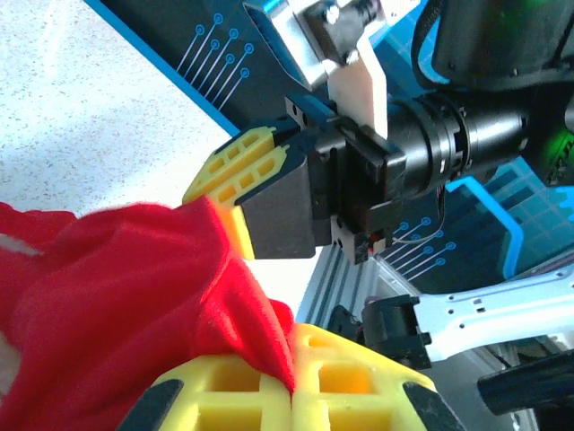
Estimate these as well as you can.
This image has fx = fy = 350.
Of the two, the red cloth at (261, 332) and pixel (173, 195), which one is farther back?
Answer:
pixel (173, 195)
Pick the nearer of pixel (87, 140) and pixel (39, 208).
Answer:
pixel (39, 208)
Say the depth of pixel (243, 124).
Answer:
around 69.9 centimetres
Is pixel (420, 153) set back farther from the camera than pixel (479, 258)?
Answer:
nope
